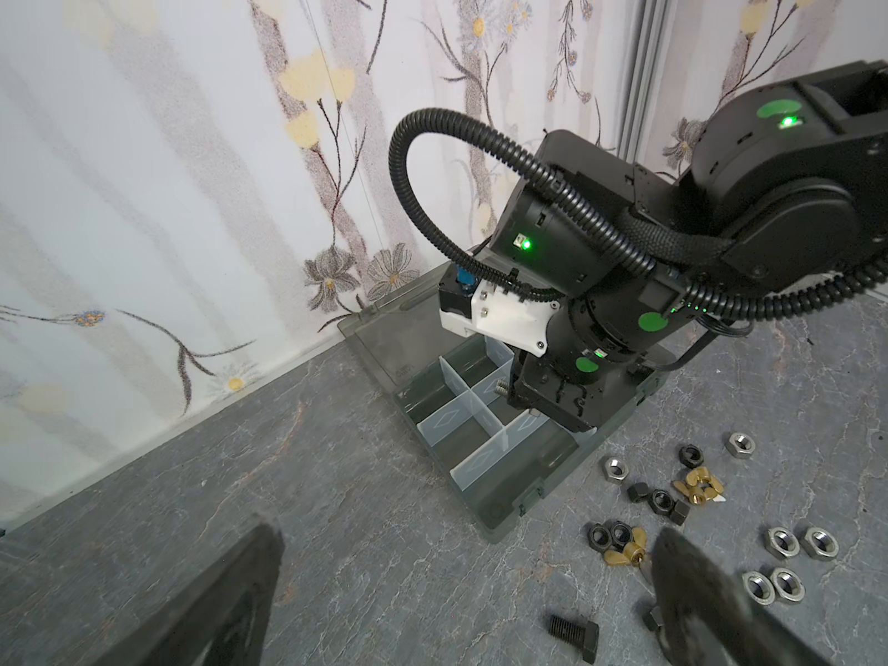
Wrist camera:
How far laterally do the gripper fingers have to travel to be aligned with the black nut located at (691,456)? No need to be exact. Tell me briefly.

Maybe 259mm right.

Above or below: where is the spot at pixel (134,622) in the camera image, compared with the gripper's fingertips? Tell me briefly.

The spot at pixel (134,622) appears below the gripper's fingertips in the camera image.

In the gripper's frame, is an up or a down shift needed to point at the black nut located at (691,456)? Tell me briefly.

You'd move down.

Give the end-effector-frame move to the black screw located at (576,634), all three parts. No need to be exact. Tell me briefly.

Head 99mm right, 279mm down and 112mm forward.

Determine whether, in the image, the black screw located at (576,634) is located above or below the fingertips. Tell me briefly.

In the image, the black screw located at (576,634) is below the fingertips.

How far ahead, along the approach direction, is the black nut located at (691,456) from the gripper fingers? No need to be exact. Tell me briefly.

Looks like 250mm.

